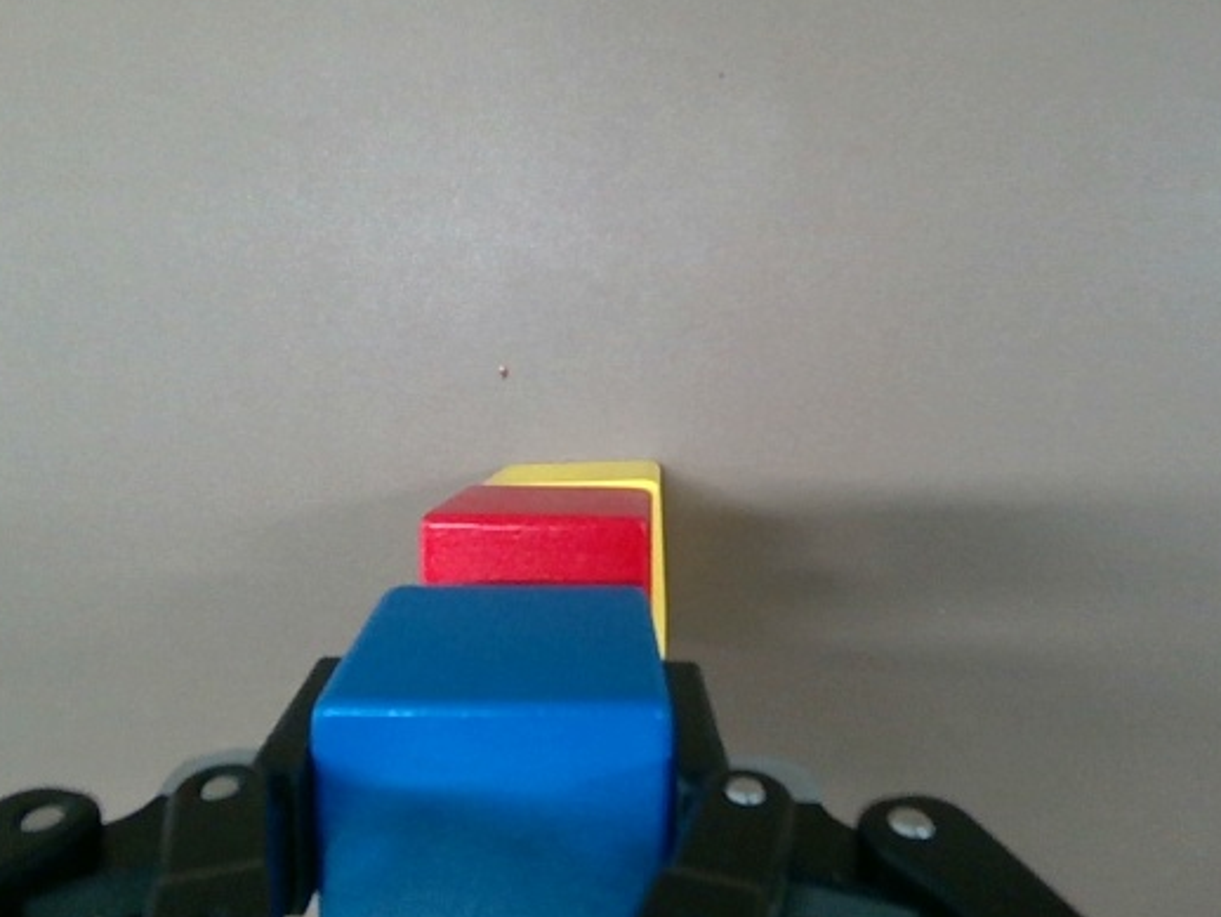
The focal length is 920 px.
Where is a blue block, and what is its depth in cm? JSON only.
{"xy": [491, 724], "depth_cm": 12.4}
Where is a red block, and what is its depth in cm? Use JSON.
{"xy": [498, 536], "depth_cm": 17.9}
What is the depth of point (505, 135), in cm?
29.2
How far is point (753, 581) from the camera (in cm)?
28.8
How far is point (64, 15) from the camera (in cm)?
30.5
